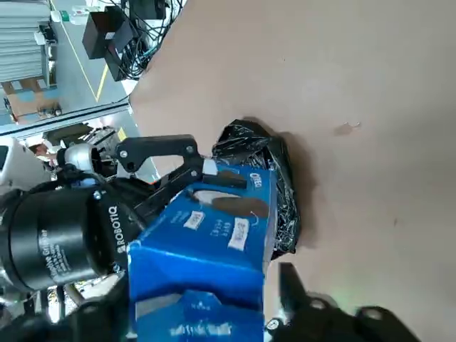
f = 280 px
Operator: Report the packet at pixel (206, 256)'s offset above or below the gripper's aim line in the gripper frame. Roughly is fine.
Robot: up 32 mm
